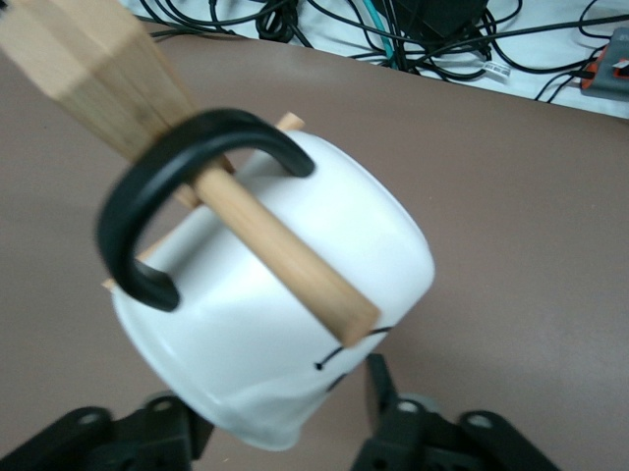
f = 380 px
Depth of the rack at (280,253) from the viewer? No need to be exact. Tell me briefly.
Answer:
In this image, the depth of the rack at (280,253) is roughly 9 centimeters.
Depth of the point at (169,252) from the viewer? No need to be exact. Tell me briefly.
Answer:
In this image, the depth of the point at (169,252) is roughly 11 centimeters.
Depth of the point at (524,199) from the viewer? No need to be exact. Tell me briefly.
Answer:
In this image, the depth of the point at (524,199) is roughly 42 centimeters.
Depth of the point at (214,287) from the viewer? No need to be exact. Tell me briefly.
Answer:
In this image, the depth of the point at (214,287) is roughly 11 centimeters.
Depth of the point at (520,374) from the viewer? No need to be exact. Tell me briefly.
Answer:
In this image, the depth of the point at (520,374) is roughly 38 centimeters.
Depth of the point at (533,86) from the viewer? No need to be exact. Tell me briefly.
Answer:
In this image, the depth of the point at (533,86) is roughly 46 centimeters.
